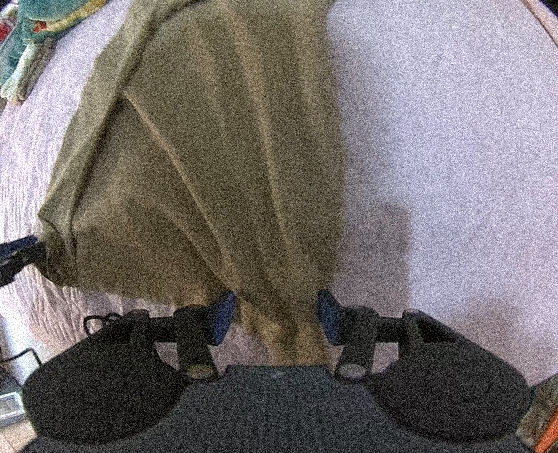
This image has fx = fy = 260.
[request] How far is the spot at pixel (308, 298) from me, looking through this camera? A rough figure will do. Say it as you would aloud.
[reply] fourteen centimetres
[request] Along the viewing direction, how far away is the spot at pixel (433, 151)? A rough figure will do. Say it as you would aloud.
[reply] sixteen centimetres
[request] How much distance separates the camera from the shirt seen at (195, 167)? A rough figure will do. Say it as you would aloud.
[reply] fifteen centimetres
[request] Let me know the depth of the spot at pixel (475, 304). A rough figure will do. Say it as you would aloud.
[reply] fifteen centimetres
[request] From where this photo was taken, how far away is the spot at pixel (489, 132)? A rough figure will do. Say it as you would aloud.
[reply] fourteen centimetres
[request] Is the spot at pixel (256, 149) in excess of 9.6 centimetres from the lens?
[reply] yes
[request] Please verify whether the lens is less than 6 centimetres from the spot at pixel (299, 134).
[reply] no
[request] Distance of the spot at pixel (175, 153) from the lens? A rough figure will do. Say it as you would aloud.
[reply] fifteen centimetres
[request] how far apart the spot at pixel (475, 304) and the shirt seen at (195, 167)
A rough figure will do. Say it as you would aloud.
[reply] twenty-two centimetres
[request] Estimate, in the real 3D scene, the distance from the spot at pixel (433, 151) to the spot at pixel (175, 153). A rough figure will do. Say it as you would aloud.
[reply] eighteen centimetres
